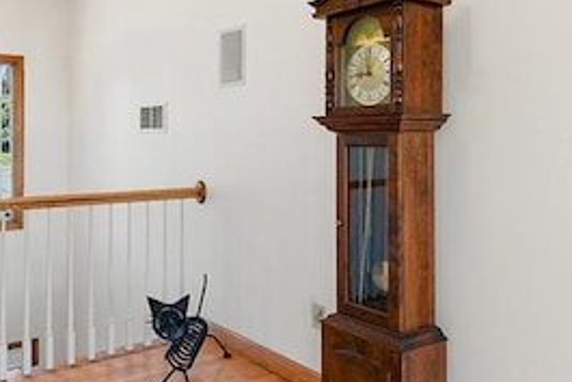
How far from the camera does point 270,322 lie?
10.2ft

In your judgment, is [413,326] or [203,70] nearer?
[413,326]

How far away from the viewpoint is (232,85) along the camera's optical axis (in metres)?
3.23

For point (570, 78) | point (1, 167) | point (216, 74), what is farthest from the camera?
point (1, 167)

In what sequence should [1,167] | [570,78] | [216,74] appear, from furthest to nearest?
[1,167] > [216,74] > [570,78]

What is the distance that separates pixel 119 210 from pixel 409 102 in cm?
286

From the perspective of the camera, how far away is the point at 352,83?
224 cm

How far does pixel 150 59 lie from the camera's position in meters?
3.90

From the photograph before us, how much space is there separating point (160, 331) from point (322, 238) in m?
0.85

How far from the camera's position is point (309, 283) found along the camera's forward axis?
2897mm

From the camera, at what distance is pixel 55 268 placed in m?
5.17

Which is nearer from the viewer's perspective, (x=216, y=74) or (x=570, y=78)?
(x=570, y=78)

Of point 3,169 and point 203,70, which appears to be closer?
point 203,70

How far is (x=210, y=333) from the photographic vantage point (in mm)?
3425

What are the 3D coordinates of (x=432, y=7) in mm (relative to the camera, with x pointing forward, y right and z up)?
(2138, 478, 636)

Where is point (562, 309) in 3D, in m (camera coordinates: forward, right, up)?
(2.12, 0.83, -0.36)

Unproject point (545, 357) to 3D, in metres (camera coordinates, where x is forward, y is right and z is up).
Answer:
(2.17, 0.79, -0.52)

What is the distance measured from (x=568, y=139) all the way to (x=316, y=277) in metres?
1.23

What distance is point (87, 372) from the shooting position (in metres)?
2.95

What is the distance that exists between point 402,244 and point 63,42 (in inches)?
160

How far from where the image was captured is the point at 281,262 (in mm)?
3022

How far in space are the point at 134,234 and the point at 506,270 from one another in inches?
103

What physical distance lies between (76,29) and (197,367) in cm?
328
